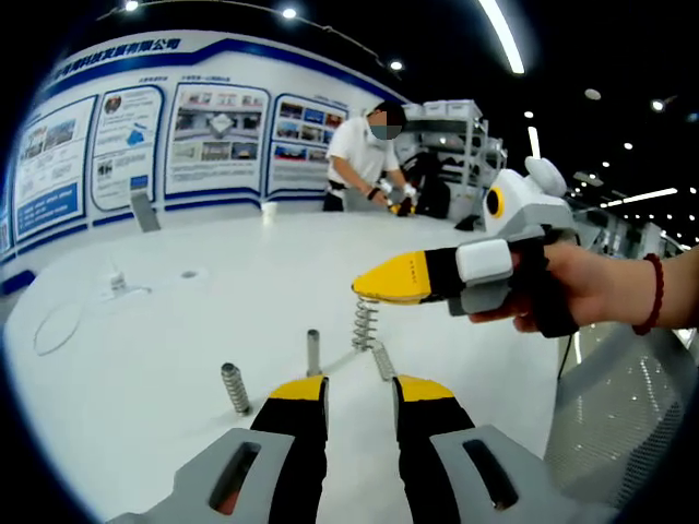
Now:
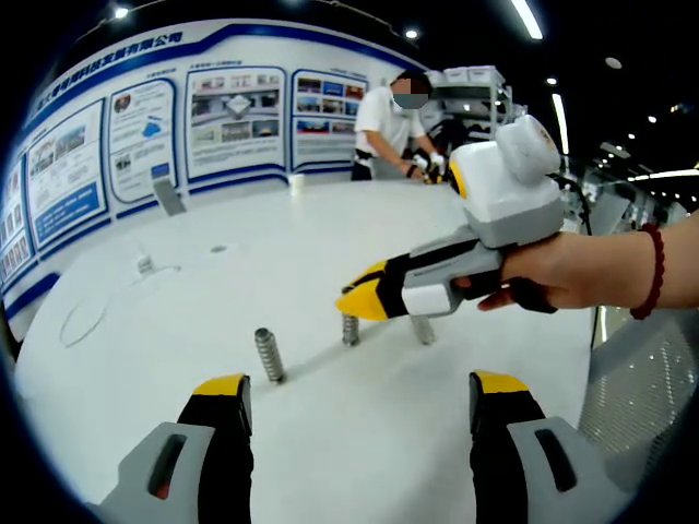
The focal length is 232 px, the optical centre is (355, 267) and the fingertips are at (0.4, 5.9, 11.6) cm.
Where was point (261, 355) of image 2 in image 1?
[227, 388]
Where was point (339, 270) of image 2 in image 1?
[305, 304]
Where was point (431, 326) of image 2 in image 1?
[391, 361]
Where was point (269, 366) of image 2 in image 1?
[235, 398]
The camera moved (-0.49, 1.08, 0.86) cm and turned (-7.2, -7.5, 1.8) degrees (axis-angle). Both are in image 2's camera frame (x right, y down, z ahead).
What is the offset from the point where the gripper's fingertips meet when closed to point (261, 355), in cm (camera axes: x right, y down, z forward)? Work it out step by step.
Same point in image 1: (227, 388)
Lens distortion: too large to triangulate
Depth by eye ≈ 15.8 cm
Right of the camera ≈ -7.2 cm
Down from the camera ≈ 6.7 cm
From the fingertips = (right, down, depth) - fingertips = (-7.2, 6.7, 15.8) - (0.4, 5.9, 11.6) = (-7.6, 0.8, 4.2) cm
Between the fingers? no
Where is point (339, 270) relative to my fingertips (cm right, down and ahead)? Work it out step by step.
Same point in image 1: (305, 304)
Lens distortion: small
Without the rotation = (305, 304) rotated by (7.2, 7.5, -1.8) degrees = (337, 275)
Parallax in y = 275 - 270 = 5 px, too small to triangulate
Depth by eye ≈ 35.6 cm
Right of the camera ≈ -2.6 cm
Down from the camera ≈ 0.3 cm
From the fingertips = (right, down, depth) - fingertips = (-2.6, 0.3, 35.6) - (0.4, 5.9, 11.6) = (-3.0, -5.6, 24.0) cm
Between the fingers? no
